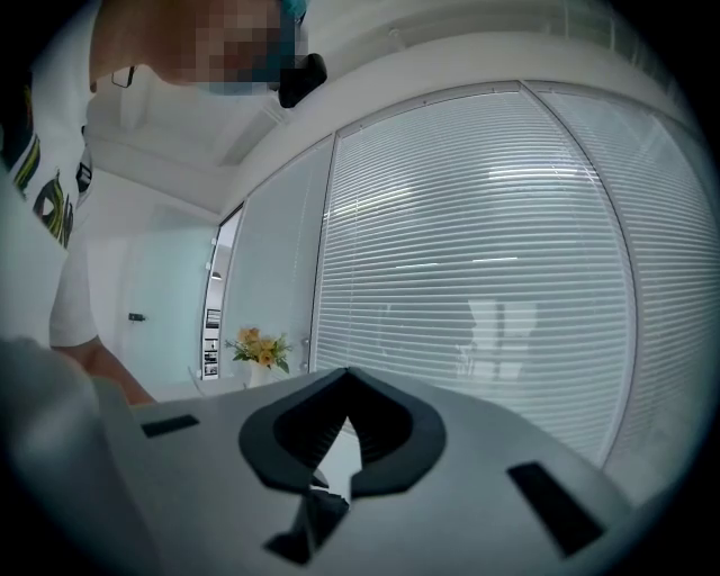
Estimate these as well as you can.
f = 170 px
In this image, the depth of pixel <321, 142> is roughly 90.6 cm.
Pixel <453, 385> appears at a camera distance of 39.4 cm.
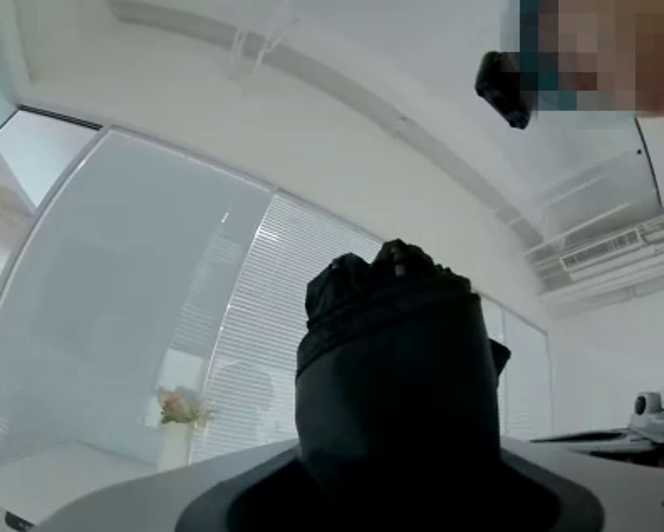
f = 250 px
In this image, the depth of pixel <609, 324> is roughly 189.3 cm.
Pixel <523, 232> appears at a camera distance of 276.5 cm.
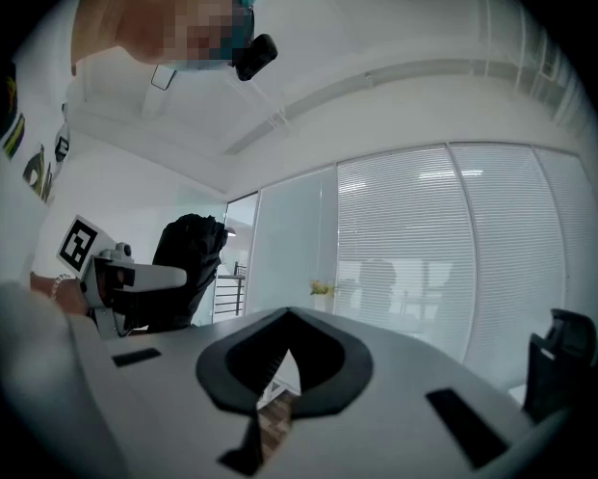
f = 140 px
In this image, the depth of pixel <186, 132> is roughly 181.9 cm.
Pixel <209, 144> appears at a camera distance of 217.5 cm.
